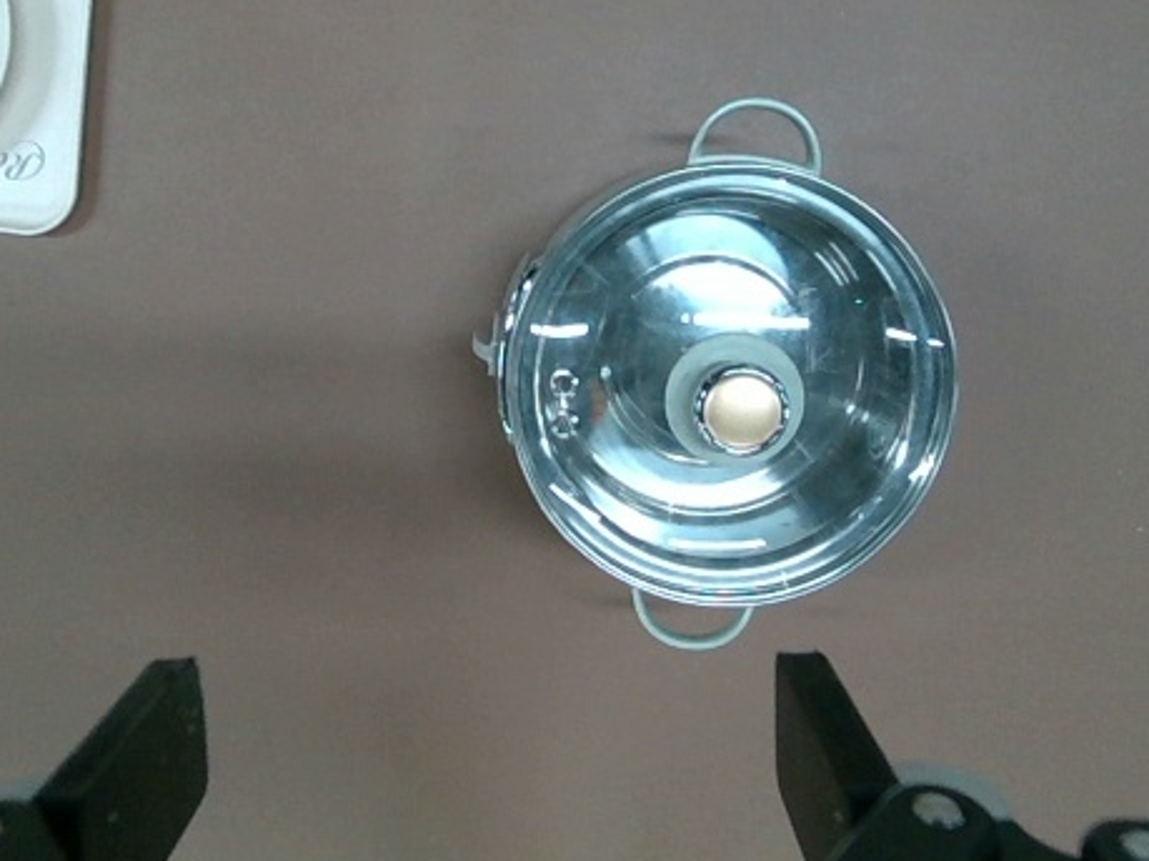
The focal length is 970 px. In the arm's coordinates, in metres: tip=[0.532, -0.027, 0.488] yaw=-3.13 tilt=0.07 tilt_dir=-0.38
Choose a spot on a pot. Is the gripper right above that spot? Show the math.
Pot: at (717, 359)
Where the gripper would land: (571, 357)
Offset right in the image ~ 0.076 m
Offset up in the image ~ 0.009 m
Image right, in the arm's axes = (cos(yaw), sin(yaw)) = (cos(-3.13), sin(-3.13)) = (-1.000, -0.012)
Image up, in the arm's axes = (-sin(yaw), cos(yaw)) = (0.012, -1.000)
Move = offset right * image right + offset up * image up = 0.076 * (-1.000, -0.012) + 0.009 * (0.012, -1.000) = (-0.076, -0.010) m
New position = tip + move = (0.532, -0.027) + (-0.076, -0.010) = (0.456, -0.037) m
Distance to move = sqrt((-0.076)**2 + (-0.010)**2) = 0.077 m
Lined up (within 0.02 m)? 0.077 >= 0.02, so no
